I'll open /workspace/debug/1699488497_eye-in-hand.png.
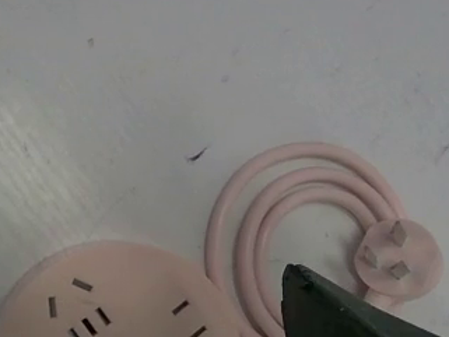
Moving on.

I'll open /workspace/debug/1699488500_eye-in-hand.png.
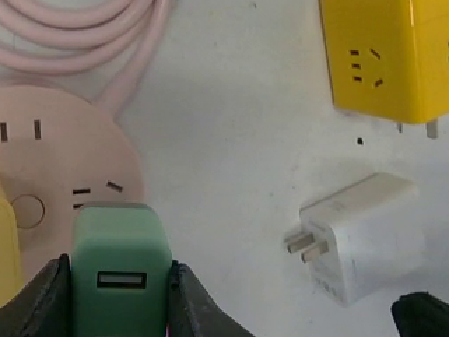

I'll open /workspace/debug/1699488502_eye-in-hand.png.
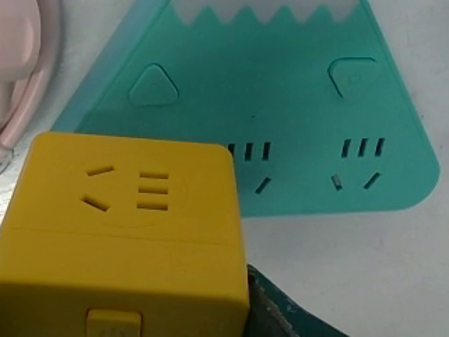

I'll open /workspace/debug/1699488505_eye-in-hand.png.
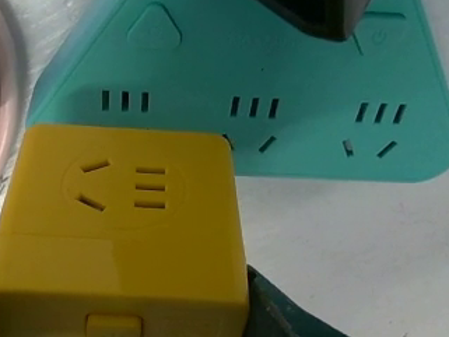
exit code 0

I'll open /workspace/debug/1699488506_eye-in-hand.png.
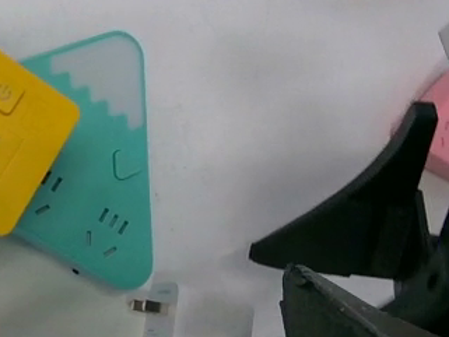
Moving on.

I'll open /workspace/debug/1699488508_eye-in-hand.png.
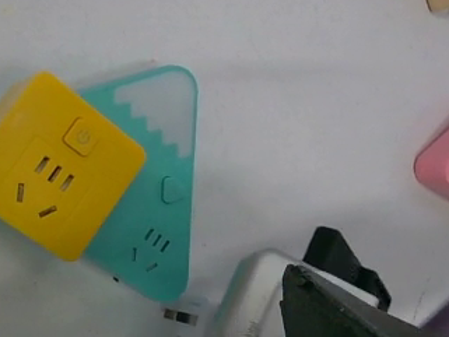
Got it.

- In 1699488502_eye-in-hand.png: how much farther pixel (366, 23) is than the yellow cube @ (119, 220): 53 mm
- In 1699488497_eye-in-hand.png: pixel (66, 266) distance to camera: 202 mm
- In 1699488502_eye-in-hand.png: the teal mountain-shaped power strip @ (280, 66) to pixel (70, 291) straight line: 103 mm
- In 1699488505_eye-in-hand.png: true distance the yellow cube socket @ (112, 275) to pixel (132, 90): 70 mm
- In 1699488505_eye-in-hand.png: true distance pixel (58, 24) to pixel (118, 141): 70 mm
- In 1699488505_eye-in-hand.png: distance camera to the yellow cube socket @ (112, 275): 115 mm
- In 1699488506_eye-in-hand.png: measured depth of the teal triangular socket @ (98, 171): 271 mm
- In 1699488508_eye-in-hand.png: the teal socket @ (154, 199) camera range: 302 mm
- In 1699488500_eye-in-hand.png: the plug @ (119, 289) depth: 133 mm
